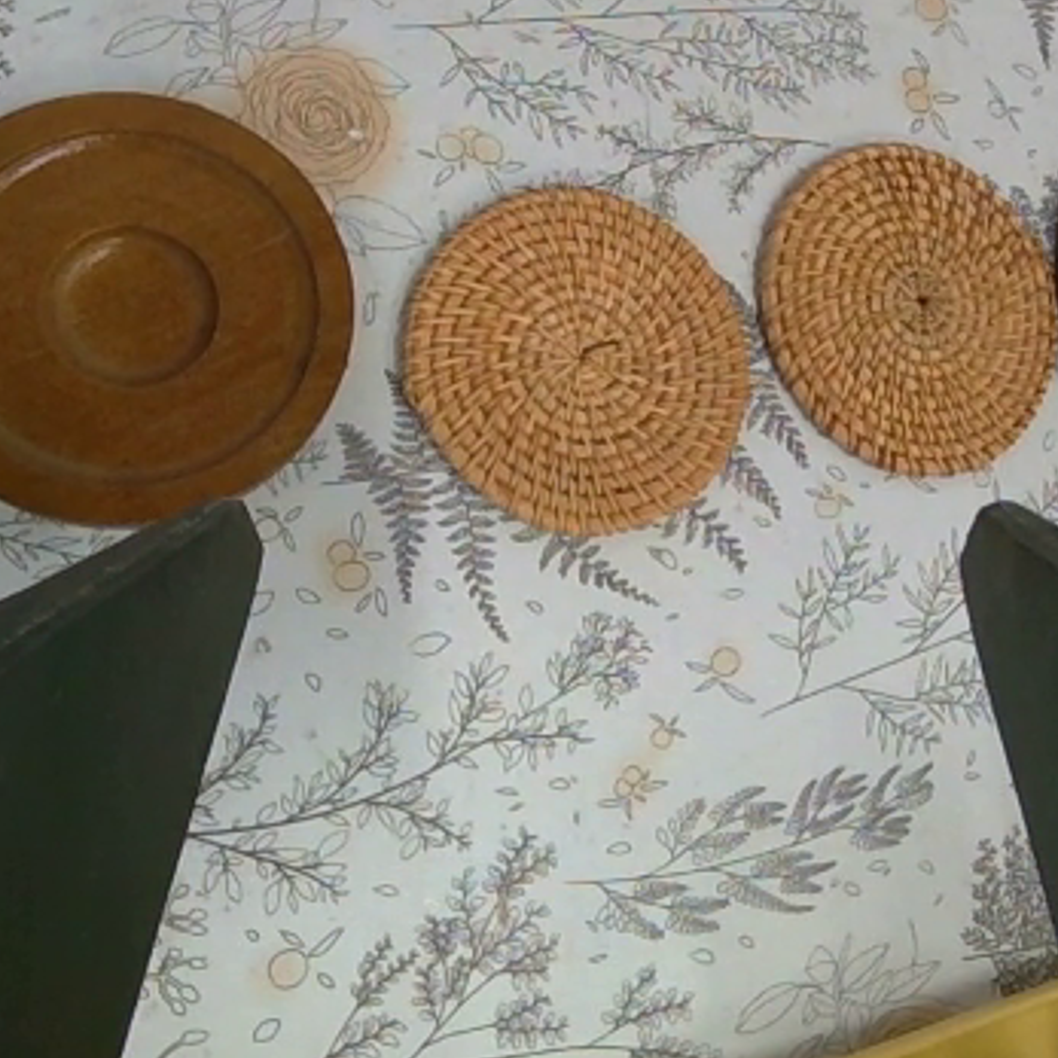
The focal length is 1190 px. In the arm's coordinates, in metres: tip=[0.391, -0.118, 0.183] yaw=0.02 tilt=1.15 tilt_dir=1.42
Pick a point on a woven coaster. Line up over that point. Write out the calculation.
Woven coaster: at (577, 361)
Spot straight below the gripper: (388, 602)
Gap right in the image ≈ 0.048 m
Gap up in the image ≈ 0.066 m
Image right, in the arm's axes = (cos(yaw), sin(yaw)) = (cos(0.02), sin(0.02)) = (1.000, 0.020)
Image up, in the arm's axes = (-sin(yaw), cos(yaw)) = (-0.020, 1.000)
Move = gap right · image right + gap up · image up = 0.048 · (1.000, 0.020) + 0.066 · (-0.020, 1.000) = (0.047, 0.067) m
Goal = tip + move = (0.391, -0.118) + (0.047, 0.067) = (0.438, -0.051) m
Distance to move = √(0.047² + 0.067²) = 0.082 m
Lined up already (within 0.02 m)? 0.082 ≥ 0.02, so no
